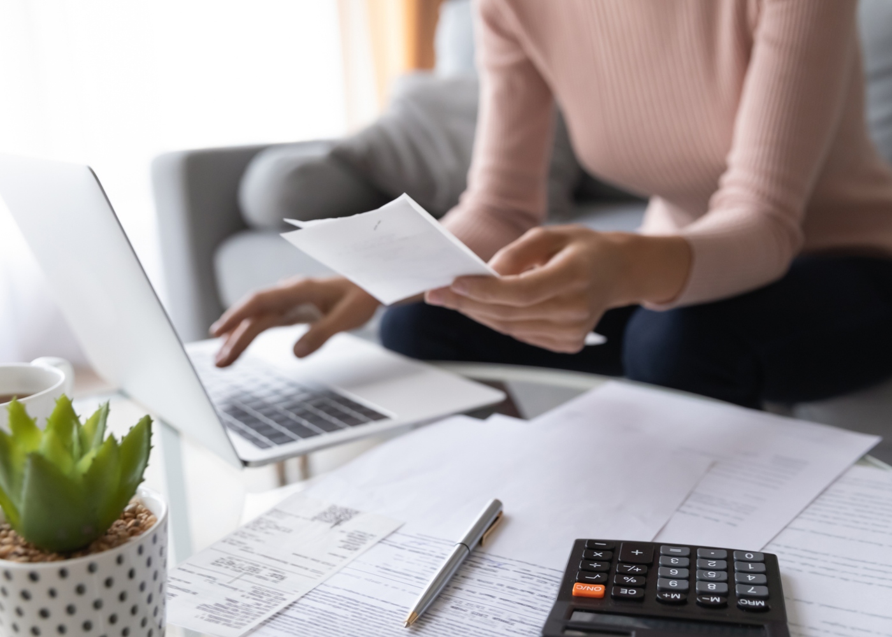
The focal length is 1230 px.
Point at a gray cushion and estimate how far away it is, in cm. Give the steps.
Location: (302, 186)
Endpoints: (240, 186), (388, 197)
Size in the image = sqrt((388 - 240)**2 + (197 - 186)**2) = 148 px
Physical size ~ 23.9 cm
Depth = focal length * physical size / size in the image = 1230 * 23.9 / 148 = 198.6 cm
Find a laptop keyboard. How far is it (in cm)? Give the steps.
Location: (276, 404)
Endpoints: (202, 383), (389, 416)
Size in the image = sqrt((389 - 202)**2 + (416 - 383)**2) = 190 px
Physical size ~ 15.4 cm
Depth = focal length * physical size / size in the image = 1230 * 15.4 / 190 = 99.7 cm
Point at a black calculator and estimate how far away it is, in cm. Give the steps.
Location: (667, 592)
Endpoints: (559, 590), (782, 594)
Size in the image = sqrt((782 - 559)**2 + (594 - 590)**2) = 223 px
Physical size ~ 12.3 cm
Depth = focal length * physical size / size in the image = 1230 * 12.3 / 223 = 67.8 cm
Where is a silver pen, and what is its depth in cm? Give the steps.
Location: (457, 558)
Endpoints: (403, 627), (501, 502)
Size in the image = sqrt((501 - 403)**2 + (627 - 502)**2) = 159 px
Physical size ~ 9.5 cm
Depth = focal length * physical size / size in the image = 1230 * 9.5 / 159 = 73.5 cm
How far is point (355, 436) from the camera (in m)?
0.92
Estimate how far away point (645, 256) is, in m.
0.99
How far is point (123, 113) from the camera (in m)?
2.45
